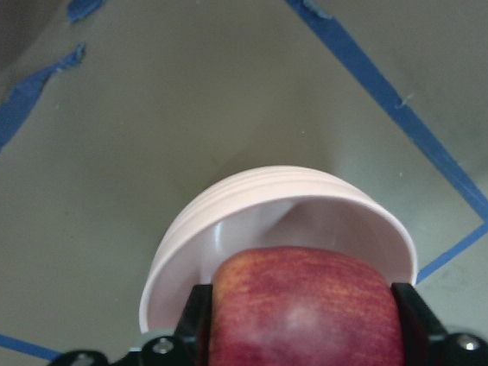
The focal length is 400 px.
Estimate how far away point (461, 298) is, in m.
0.297
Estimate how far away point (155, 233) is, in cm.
20.5
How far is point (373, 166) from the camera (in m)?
0.209
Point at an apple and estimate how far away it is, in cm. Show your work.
Location: (306, 340)
Edges: (212, 330), (400, 330)
Size in pixels = 400 − 212 = 188 px
Actual size ≈ 6.0 cm
Distance = focal length × actual size / size in pixels = 400 × 6.0 / 188 = 12.8 cm
